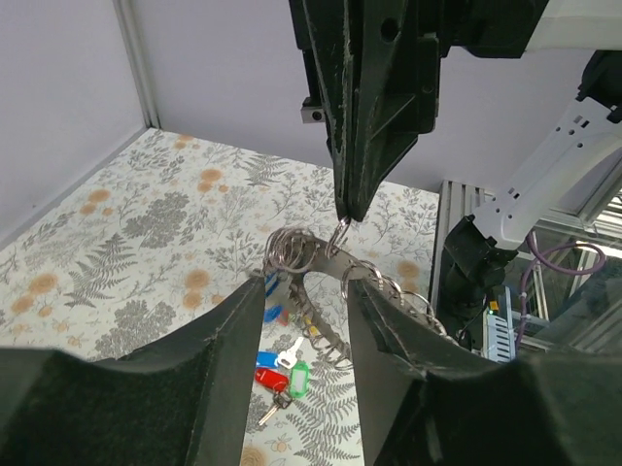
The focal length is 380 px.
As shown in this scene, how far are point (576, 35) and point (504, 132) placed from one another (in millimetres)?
485

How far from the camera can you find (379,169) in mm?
185

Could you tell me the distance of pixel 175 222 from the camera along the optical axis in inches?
27.58

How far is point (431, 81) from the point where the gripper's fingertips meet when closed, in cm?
12.5

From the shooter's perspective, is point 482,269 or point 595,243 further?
point 595,243

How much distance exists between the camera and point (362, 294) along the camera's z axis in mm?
120

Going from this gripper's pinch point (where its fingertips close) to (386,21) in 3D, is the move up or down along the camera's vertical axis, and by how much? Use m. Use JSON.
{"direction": "up", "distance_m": 0.110}

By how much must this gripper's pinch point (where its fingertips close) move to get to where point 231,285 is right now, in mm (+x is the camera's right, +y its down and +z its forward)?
(-127, 59, 459)

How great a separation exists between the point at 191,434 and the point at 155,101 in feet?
3.301

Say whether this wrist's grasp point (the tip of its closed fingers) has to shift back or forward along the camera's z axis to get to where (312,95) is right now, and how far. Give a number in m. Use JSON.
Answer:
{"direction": "forward", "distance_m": 0.076}

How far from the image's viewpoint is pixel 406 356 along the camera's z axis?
0.240 feet

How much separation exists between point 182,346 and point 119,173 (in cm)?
82.5

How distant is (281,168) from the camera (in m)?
0.840

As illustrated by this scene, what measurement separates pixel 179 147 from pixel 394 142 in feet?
2.551

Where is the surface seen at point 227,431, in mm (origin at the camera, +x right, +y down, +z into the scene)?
(-19, 43, 84)

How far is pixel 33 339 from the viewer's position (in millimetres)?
523

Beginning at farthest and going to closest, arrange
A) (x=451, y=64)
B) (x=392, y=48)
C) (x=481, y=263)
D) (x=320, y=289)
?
1. (x=451, y=64)
2. (x=320, y=289)
3. (x=481, y=263)
4. (x=392, y=48)

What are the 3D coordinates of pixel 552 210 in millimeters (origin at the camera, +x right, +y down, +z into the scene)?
(512, -60, 801)

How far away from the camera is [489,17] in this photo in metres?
0.244

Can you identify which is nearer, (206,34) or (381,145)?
(381,145)

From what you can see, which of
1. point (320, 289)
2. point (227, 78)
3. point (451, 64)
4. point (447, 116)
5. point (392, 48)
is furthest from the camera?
point (227, 78)

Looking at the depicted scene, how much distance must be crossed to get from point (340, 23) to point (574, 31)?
9.39 inches

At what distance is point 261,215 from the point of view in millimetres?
731

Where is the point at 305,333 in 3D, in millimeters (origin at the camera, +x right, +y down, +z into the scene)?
(-11, 139, 550)

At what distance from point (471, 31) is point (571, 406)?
279mm

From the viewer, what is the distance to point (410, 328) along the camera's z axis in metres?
0.092
